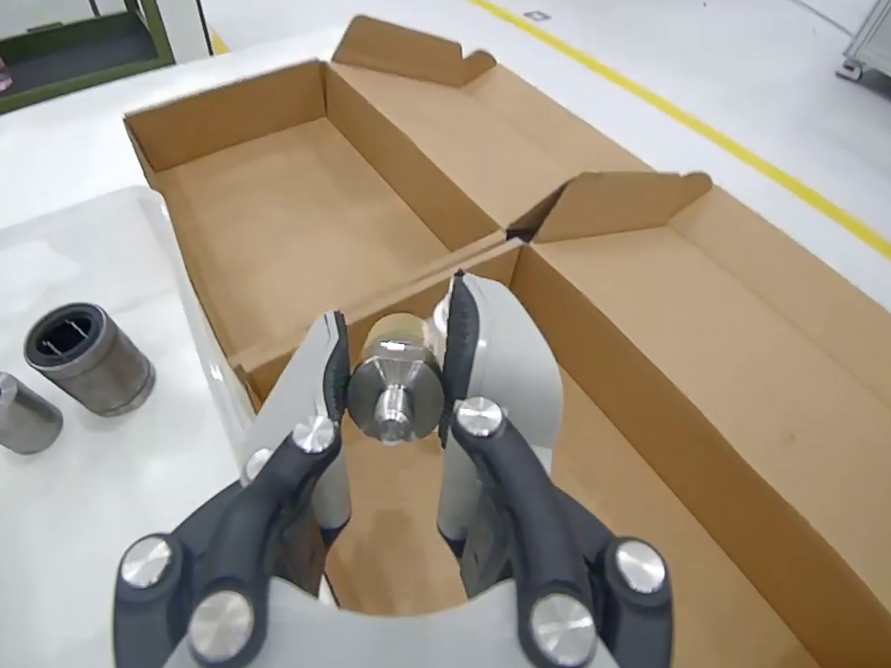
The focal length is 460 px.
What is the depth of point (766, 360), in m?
0.31
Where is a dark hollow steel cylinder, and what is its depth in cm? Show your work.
Position in the image: (79, 348)
Endpoints: (44, 315), (137, 408)
Span in the image = sqrt((137 - 44)**2 + (408 - 315)**2) = 132 px
Real span ~ 8.4 cm
Distance = focal length * real span / span in the image = 460 * 8.4 / 132 = 29.3 cm
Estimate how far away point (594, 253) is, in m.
0.35
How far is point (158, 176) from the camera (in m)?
0.47
